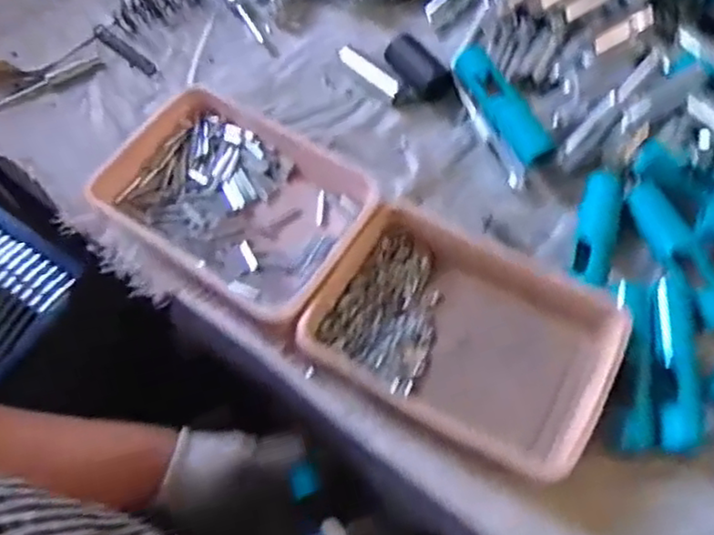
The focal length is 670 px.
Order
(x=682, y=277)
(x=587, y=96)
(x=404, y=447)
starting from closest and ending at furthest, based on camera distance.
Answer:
1. (x=404, y=447)
2. (x=682, y=277)
3. (x=587, y=96)

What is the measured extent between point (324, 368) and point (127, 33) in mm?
394

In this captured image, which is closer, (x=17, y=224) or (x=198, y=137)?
(x=198, y=137)

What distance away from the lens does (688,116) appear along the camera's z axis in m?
0.565

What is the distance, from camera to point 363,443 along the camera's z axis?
466 millimetres

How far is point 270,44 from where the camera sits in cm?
63.0

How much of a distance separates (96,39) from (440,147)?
0.336 m

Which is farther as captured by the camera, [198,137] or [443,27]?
[443,27]

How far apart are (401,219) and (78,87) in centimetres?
33.1

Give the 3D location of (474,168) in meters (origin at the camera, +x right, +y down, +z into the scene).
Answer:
(0.098, -0.083, 0.565)

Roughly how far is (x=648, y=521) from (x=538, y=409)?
3.94 inches

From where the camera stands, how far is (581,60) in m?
0.596

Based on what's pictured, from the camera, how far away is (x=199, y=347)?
1.774 ft

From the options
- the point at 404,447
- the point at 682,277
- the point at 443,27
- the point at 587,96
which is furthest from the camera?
the point at 443,27

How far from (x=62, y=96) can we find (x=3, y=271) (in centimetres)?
25.3

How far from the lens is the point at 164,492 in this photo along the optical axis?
19.80 inches

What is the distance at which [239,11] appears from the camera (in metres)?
0.639

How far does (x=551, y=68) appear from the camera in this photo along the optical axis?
605 millimetres

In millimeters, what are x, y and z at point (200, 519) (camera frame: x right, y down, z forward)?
(-118, 191, 508)

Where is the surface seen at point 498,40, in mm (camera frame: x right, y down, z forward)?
(129, -207, 613)

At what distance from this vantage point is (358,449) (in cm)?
47.2

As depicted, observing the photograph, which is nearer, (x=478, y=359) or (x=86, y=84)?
(x=478, y=359)

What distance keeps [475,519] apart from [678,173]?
0.314 m
